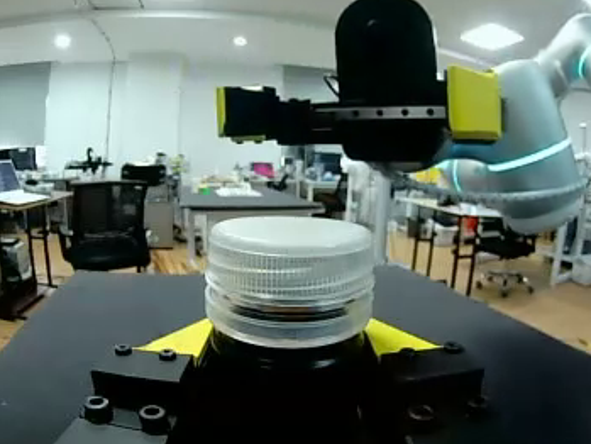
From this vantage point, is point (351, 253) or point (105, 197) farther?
point (105, 197)

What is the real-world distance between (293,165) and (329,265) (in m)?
4.292

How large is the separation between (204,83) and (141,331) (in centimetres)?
360.9

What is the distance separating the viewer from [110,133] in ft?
10.833

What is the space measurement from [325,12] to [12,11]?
2695 mm

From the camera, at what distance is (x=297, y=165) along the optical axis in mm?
4311

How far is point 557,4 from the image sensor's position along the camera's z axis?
194.0 centimetres

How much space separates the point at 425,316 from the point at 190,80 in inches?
143.66

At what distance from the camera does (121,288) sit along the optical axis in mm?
523

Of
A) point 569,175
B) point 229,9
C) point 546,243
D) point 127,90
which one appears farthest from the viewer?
point 546,243

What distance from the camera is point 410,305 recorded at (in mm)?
536

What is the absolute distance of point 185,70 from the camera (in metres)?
3.451

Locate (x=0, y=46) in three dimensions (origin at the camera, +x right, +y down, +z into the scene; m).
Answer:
(-2.845, -1.591, 2.266)

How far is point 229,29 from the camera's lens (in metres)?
2.793

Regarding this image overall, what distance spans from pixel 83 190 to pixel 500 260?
12.823ft

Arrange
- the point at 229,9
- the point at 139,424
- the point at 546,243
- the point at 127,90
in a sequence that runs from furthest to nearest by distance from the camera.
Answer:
the point at 546,243, the point at 127,90, the point at 229,9, the point at 139,424

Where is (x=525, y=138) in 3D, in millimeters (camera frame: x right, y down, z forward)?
(223, -73, 288)

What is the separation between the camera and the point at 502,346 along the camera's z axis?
1.224 ft

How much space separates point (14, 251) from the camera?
160.0cm

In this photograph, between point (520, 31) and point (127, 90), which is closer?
point (520, 31)

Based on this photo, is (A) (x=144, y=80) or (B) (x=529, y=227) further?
(A) (x=144, y=80)

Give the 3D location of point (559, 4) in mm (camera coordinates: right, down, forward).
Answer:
(2218, -1675, 1929)

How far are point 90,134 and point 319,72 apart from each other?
8.716ft
